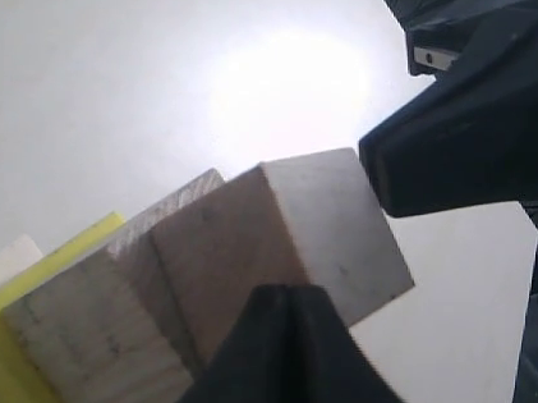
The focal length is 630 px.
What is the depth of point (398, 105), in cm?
75.1
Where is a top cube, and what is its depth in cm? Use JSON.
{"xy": [311, 238], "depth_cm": 13.0}
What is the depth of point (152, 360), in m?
0.149
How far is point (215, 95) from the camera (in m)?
0.502
